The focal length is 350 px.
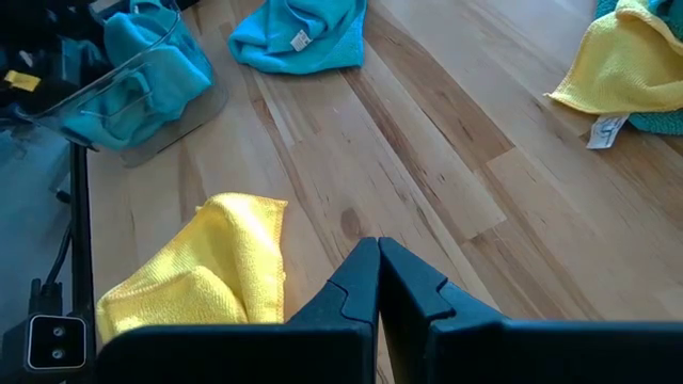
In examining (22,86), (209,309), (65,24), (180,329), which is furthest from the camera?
(65,24)

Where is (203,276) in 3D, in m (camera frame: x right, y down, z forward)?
(-0.110, 0.064, 0.263)

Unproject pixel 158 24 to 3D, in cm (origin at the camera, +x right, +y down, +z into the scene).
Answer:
(-19.2, -17.1, 34.8)

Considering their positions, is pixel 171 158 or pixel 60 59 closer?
pixel 60 59

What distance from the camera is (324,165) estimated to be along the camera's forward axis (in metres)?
0.329

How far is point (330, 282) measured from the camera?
2.92 inches

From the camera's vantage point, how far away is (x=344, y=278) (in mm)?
75

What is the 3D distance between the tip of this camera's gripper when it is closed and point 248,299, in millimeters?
175

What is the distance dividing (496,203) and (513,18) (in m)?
0.209

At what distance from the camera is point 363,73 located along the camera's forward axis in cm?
36.9

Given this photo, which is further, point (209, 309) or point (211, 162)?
point (211, 162)

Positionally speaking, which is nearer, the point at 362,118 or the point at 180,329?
the point at 180,329

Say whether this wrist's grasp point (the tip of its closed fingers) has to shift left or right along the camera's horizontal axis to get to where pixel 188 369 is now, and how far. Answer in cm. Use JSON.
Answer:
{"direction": "left", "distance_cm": 2.7}

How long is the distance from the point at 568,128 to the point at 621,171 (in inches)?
2.01

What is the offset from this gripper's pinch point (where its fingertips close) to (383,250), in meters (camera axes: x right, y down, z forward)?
(-0.001, -0.003, -0.016)

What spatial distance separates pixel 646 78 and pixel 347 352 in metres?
0.318

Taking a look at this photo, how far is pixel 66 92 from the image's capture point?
0.993 ft

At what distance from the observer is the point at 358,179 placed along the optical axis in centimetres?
31.3

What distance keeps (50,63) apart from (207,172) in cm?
15.9

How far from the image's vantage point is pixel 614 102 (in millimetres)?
263

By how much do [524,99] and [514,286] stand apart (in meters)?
0.167

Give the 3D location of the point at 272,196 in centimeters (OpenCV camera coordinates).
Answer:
(-7.1, 0.4, 32.7)

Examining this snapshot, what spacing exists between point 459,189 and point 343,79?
0.176 metres

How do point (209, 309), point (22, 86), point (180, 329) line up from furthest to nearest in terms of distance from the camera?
point (22, 86) > point (209, 309) > point (180, 329)

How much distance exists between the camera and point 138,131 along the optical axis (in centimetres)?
37.8

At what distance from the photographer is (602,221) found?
24.8cm

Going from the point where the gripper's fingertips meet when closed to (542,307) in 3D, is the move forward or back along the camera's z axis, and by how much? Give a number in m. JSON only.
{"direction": "forward", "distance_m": 0.125}
